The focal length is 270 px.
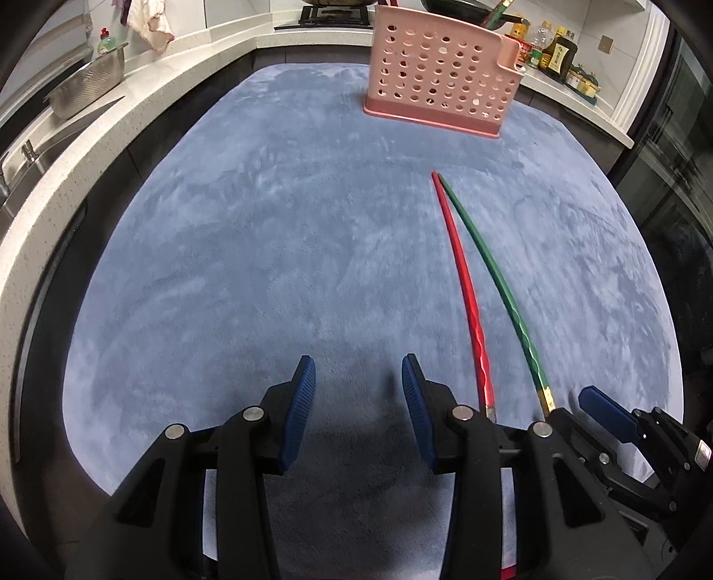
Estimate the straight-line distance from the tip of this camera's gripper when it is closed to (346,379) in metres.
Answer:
0.021

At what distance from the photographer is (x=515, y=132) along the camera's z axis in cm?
31.8

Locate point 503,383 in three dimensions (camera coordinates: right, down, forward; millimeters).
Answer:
(91, 58, 147)

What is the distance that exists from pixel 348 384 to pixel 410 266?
3.46 inches

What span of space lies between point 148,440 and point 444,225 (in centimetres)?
26.0

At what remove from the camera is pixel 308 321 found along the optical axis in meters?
0.159

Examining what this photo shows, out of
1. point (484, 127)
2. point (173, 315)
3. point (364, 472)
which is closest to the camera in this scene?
point (364, 472)

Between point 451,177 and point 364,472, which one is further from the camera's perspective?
point 451,177

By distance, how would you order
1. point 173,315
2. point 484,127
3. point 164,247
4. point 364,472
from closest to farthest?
point 364,472 < point 173,315 < point 164,247 < point 484,127

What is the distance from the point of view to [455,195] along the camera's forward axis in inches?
8.68

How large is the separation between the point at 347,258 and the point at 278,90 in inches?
12.89

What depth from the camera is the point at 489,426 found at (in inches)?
2.71

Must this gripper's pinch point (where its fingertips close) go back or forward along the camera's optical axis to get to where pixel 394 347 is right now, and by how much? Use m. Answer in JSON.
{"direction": "forward", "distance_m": 0.025}

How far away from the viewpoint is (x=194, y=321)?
0.153 meters

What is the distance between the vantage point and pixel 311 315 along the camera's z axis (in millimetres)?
161

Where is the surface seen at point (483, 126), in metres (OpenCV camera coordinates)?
(0.164, -0.212, 0.282)

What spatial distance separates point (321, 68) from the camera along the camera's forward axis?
0.384 metres

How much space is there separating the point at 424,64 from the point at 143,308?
0.350m

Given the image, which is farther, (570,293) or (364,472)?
(570,293)

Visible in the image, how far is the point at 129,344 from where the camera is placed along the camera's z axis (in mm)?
140

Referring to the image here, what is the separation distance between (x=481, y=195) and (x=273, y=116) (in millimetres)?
255

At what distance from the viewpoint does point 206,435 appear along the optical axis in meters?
0.071

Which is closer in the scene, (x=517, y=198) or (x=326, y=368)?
(x=326, y=368)

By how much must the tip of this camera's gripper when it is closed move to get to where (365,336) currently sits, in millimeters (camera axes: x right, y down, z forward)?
(5, -8, 27)

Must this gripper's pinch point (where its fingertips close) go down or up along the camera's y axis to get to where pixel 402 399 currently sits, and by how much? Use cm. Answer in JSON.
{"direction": "down", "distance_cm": 2.5}

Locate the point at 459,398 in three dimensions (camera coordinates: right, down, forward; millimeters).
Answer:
(59, 62, 143)

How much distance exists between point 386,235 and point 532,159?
0.269 m
